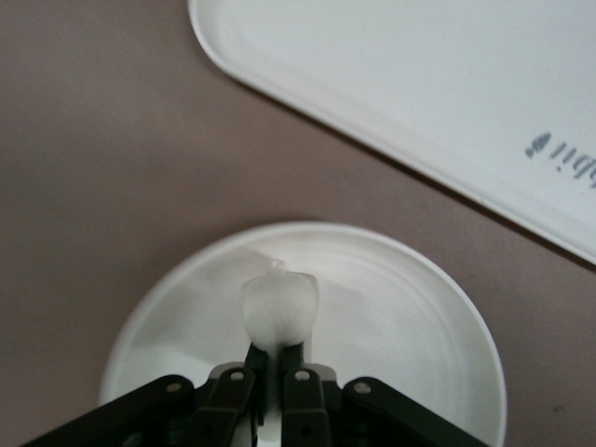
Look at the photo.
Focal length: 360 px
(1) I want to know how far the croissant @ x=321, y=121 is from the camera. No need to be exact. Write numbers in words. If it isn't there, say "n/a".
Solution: n/a
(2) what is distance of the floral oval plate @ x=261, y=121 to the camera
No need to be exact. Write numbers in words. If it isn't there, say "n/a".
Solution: n/a
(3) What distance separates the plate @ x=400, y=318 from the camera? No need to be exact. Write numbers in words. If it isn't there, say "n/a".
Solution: Nineteen centimetres.
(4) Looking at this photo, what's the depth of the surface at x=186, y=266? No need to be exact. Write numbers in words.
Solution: Seventeen centimetres.
